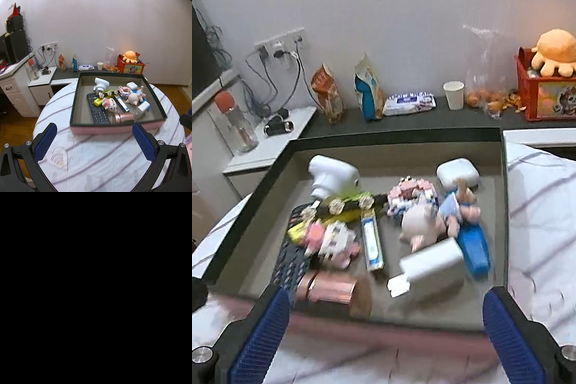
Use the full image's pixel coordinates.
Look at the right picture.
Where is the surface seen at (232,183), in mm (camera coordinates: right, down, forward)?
(-609, -41, 1175)

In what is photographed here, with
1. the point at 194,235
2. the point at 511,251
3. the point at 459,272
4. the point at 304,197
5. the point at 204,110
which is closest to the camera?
the point at 459,272

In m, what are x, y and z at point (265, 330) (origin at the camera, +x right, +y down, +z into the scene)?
(-0.038, 0.044, 0.089)

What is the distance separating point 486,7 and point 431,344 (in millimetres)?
1096

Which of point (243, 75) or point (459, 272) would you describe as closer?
point (459, 272)

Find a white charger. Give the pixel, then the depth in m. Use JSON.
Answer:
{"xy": [434, 268], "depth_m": 0.244}

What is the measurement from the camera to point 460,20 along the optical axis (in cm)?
98.8

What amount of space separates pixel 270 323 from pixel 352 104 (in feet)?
4.200

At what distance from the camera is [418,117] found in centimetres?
112.2

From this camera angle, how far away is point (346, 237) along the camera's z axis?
0.310 meters

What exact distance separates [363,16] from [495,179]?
958 mm

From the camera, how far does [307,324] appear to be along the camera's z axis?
0.246 metres

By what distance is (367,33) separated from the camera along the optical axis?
108.3cm

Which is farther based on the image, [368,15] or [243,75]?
[243,75]

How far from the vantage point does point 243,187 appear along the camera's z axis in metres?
1.185

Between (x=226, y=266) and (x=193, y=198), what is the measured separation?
92.3 centimetres

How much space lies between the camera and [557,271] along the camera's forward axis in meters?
0.250

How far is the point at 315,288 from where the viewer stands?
0.247 metres
